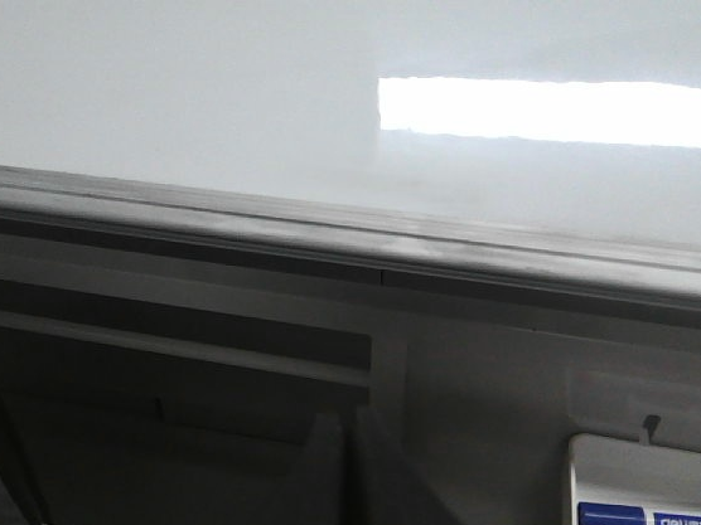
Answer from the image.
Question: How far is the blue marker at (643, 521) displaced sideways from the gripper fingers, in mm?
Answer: That's 149mm to the right.

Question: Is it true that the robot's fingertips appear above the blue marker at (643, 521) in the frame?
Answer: Yes.

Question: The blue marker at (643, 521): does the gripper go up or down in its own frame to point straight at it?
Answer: Move down.

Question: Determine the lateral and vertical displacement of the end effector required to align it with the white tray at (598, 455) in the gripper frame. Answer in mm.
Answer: You'd move 137mm to the right and 134mm down.

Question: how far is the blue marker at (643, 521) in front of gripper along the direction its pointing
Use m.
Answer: I'd say 0.153m.

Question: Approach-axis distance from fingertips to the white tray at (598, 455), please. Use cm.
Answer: Approximately 18.7cm.

